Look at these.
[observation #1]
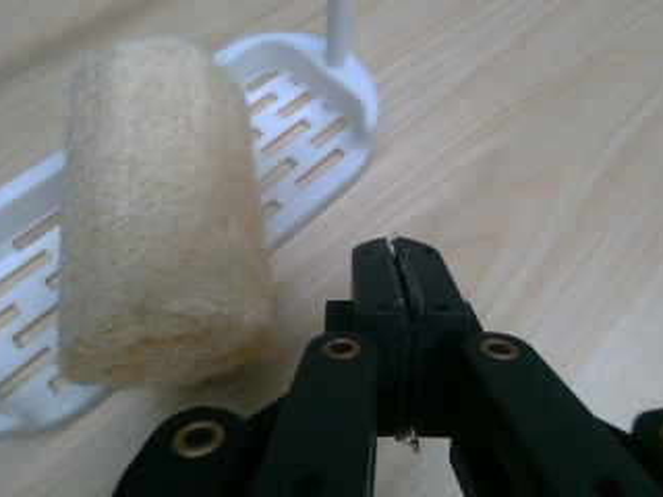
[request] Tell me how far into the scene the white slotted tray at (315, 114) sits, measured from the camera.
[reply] Estimated at 171 millimeters.
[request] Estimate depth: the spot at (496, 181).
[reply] About 166 millimeters.
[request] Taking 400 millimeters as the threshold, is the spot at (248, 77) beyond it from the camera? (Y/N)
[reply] N
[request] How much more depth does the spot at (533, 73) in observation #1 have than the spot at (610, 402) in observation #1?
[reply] Approximately 52 millimeters.
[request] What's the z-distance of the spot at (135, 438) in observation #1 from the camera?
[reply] 127 millimeters or so.
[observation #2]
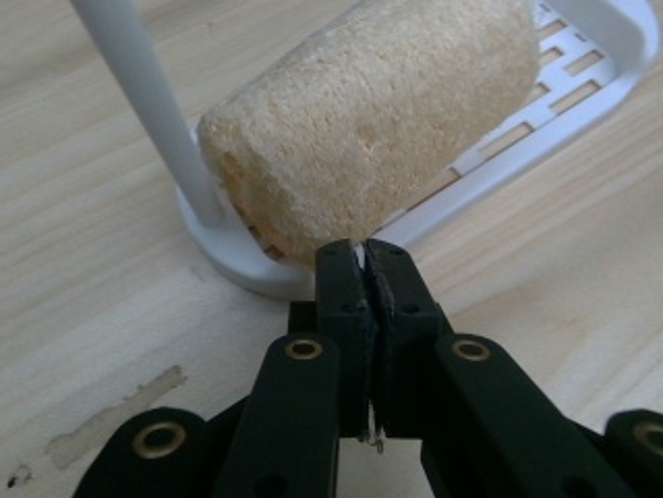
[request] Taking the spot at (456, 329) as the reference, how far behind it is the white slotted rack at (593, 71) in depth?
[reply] by 30 millimeters
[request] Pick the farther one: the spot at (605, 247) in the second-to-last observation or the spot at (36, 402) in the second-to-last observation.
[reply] The spot at (605, 247) in the second-to-last observation lies farther out.
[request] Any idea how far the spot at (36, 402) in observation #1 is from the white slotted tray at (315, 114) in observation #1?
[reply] That's roughly 128 millimeters.
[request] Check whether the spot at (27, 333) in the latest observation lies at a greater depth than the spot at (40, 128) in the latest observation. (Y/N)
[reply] N
